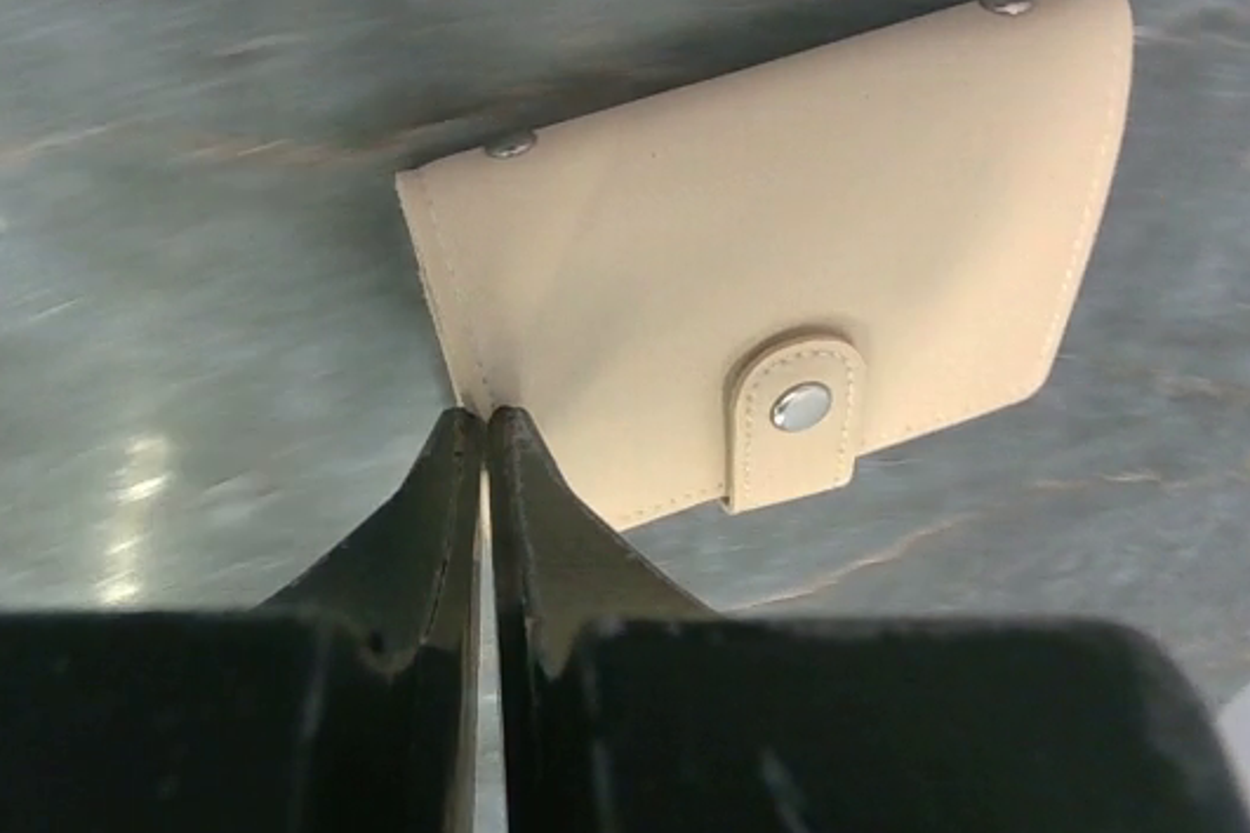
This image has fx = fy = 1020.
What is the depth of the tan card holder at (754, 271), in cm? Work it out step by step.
Real size ≈ 10.3 cm
Edges: (450, 378), (1108, 185)
Size in the image = √((1108 − 450)² + (378 − 185)²) = 686 px
Distance from the camera = focal length × real size ÷ size in the image = 1020 × 10.3 ÷ 686 = 15.3 cm
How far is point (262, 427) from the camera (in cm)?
15.7
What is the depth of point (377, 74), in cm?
13.0
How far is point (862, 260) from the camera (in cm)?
14.9
